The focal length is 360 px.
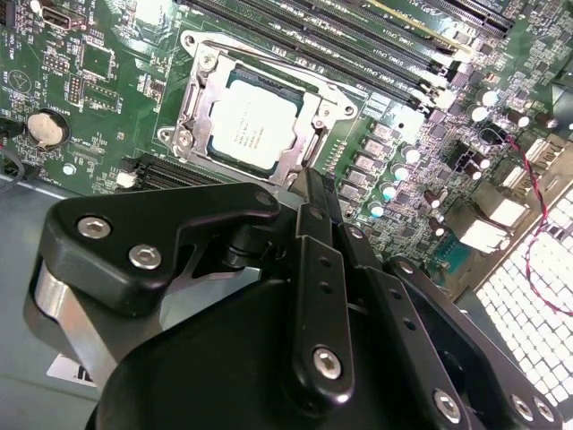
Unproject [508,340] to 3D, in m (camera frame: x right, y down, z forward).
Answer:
(0.118, 0.068, 0.185)

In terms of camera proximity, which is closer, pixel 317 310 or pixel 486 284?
pixel 317 310

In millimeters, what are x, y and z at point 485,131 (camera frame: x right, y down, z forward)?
(115, -47, 203)

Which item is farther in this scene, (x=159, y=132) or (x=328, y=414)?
(x=159, y=132)

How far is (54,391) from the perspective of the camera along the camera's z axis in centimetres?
13.7

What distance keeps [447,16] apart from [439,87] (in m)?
0.03

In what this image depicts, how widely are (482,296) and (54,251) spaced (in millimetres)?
223

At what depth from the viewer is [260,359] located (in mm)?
67

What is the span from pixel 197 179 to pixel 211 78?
6.3 cm

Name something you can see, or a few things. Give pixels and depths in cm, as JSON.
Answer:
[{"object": "cpu cover", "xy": [195, 107], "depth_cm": 19.8}]

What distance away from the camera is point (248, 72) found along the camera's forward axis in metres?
0.19

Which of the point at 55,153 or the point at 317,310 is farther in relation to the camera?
the point at 55,153

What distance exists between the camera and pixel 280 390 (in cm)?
6.3

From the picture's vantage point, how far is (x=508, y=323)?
189 millimetres

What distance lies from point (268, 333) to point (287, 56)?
6.19 inches

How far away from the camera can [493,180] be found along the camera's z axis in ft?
0.70

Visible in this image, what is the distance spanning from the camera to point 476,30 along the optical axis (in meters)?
0.18

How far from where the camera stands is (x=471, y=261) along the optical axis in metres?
0.23
